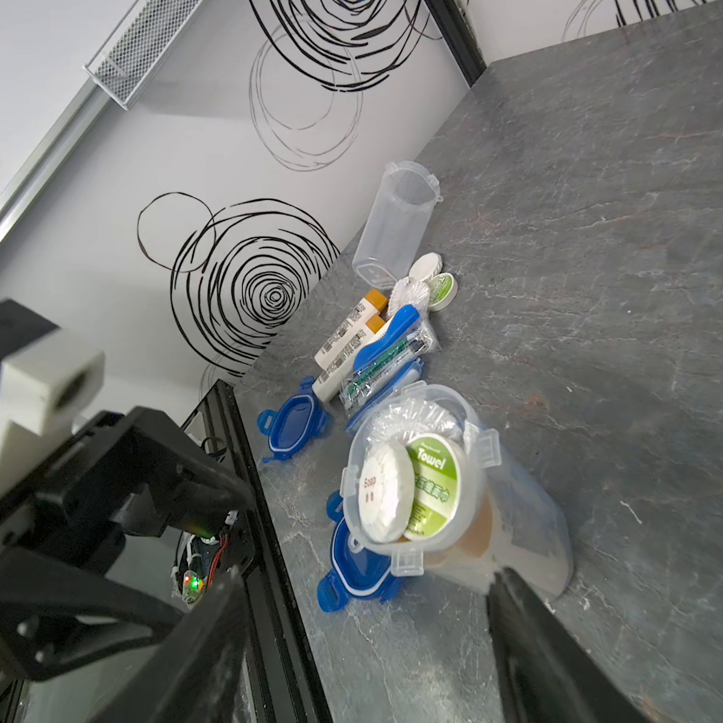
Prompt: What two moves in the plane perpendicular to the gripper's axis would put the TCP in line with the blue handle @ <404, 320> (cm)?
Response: Right by 3.8 cm, down by 7.4 cm

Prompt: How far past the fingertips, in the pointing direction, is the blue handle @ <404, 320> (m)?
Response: 0.352 m

